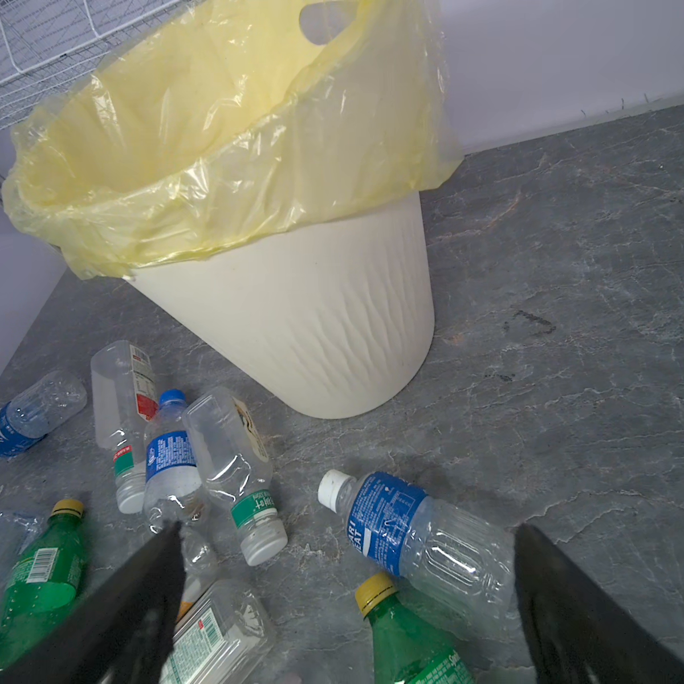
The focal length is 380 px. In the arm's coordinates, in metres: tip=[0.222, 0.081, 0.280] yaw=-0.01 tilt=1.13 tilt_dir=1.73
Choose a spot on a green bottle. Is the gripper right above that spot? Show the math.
Green bottle: pixel (411, 647)
Where the gripper would land: (451, 600)
Gap right in the image: about -0.031 m
Gap up in the image: about -0.023 m
Image right, in the arm's axes = (cos(yaw), sin(yaw)) = (cos(-0.01), sin(-0.01)) = (1.000, -0.010)
Image up, in the arm's axes = (-sin(yaw), cos(yaw)) = (0.010, 1.000)
Move = gap right * image right + gap up * image up = -0.031 * (1.000, -0.010) + (-0.023) * (0.010, 1.000) = (-0.031, -0.023) m
Goal = tip + move = (0.222, 0.081) + (-0.031, -0.023) = (0.191, 0.058) m
Length of the move = sqrt((-0.031)^2 + (-0.023)^2) = 0.039 m
Lined up (within 0.02 m)? 0.039 >= 0.02, so no
